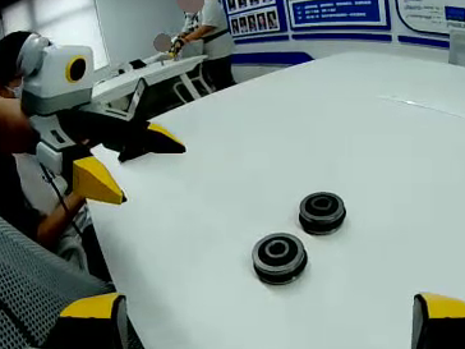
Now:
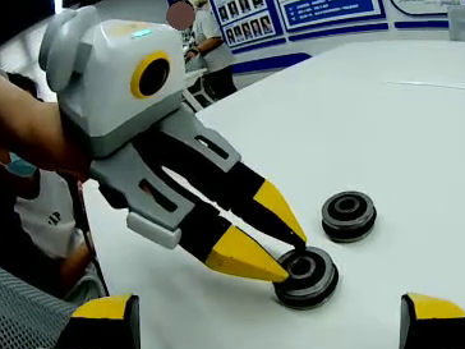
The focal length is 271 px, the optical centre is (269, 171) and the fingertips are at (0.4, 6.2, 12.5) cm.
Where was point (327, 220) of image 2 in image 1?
[303, 213]
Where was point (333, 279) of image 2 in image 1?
[302, 261]
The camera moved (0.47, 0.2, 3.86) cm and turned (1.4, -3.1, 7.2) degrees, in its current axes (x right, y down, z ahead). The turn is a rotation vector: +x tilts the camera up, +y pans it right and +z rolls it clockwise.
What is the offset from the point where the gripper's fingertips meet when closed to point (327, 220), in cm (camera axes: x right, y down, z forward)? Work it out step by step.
Same point in image 1: (303, 213)
Lens distortion: small
Without the rotation = (303, 213) rotated by (-1.4, 3.1, -7.2) degrees = (324, 215)
Shift in y = 215 - 220 = -5 px, too small to triangulate
Depth ≈ 19.8 cm
Right of the camera ≈ 4.4 cm
Down from the camera ≈ 3.7 cm
From the fingertips = (right, down, depth) - fingertips = (4.4, 3.7, 19.8) - (0.4, 6.2, 12.5) = (4.0, -2.5, 7.3) cm
Between the fingers? no
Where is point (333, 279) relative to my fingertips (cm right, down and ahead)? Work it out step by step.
Same point in image 1: (302, 261)
Lens distortion: too large to triangulate
Depth ≈ 15.6 cm
Right of the camera ≈ 4.0 cm
Down from the camera ≈ 6.7 cm
From the fingertips = (right, down, depth) - fingertips = (4.0, 6.7, 15.6) - (0.4, 6.2, 12.5) = (3.6, 0.5, 3.1) cm
Between the fingers? no
